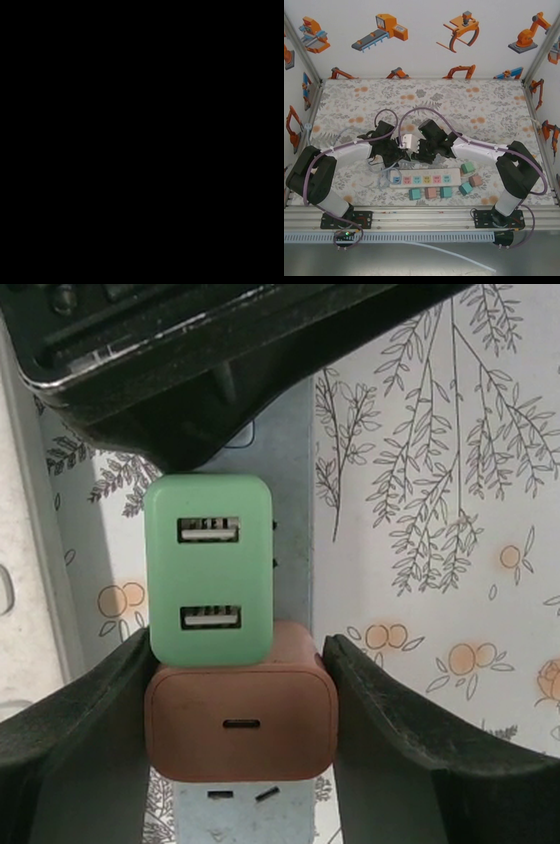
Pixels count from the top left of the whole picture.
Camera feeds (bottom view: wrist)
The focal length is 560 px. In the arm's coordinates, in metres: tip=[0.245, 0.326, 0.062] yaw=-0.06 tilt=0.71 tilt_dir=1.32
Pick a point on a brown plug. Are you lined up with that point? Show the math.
Brown plug: at (240, 732)
Going straight down, the gripper lands at: (243, 644)
Gap right in the image ≈ -0.004 m
Gap up in the image ≈ -0.010 m
Image right, in the arm's axes = (cos(yaw), sin(yaw)) = (cos(-0.06), sin(-0.06)) = (0.998, -0.060)
Image up, in the arm's axes = (-sin(yaw), cos(yaw)) = (0.060, 0.998)
Move = gap right × image right + gap up × image up = -0.004 × (0.998, -0.060) + (-0.010) × (0.060, 0.998) = (-0.005, -0.010) m
Target = tip + move = (0.245, 0.326) + (-0.005, -0.010) = (0.240, 0.316) m
Distance to move = √((-0.005)² + (-0.010)²) = 0.011 m
Lined up (within 0.02 m)? 0.011 < 0.02, so yes
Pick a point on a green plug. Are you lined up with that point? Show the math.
Green plug: at (207, 567)
Going straight down, the gripper lands at: (243, 644)
Gap right in the image ≈ -0.012 m
Gap up in the image ≈ 0.026 m
Image right, in the arm's axes = (cos(yaw), sin(yaw)) = (cos(-0.06), sin(-0.06)) = (0.998, -0.060)
Image up, in the arm's axes = (-sin(yaw), cos(yaw)) = (0.060, 0.998)
Move = gap right × image right + gap up × image up = -0.012 × (0.998, -0.060) + 0.026 × (0.060, 0.998) = (-0.010, 0.027) m
Target = tip + move = (0.245, 0.326) + (-0.010, 0.027) = (0.235, 0.353) m
Distance to move = √((-0.010)² + 0.027²) = 0.029 m
Lined up (within 0.02 m)? 0.029 ≥ 0.02, so no
